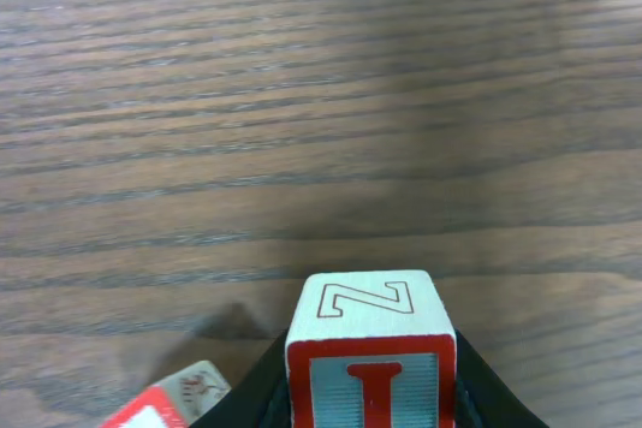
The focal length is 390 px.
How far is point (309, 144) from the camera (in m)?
0.13
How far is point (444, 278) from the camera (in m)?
0.12
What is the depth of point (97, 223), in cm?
11.8
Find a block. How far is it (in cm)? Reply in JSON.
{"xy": [370, 338], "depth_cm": 6.8}
